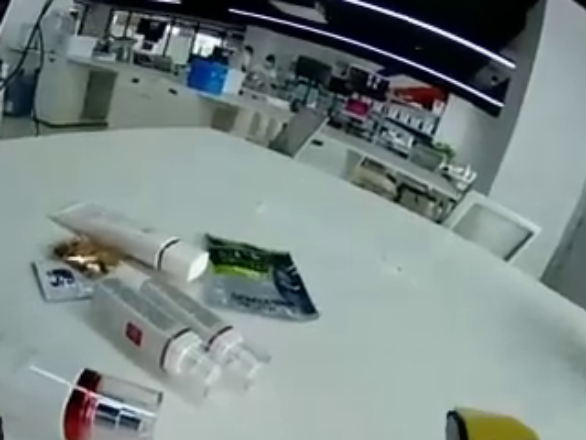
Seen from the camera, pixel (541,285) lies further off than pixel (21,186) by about 56.6 cm.
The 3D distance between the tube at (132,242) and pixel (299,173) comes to 72.3 cm.
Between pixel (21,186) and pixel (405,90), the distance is 557.4 cm.
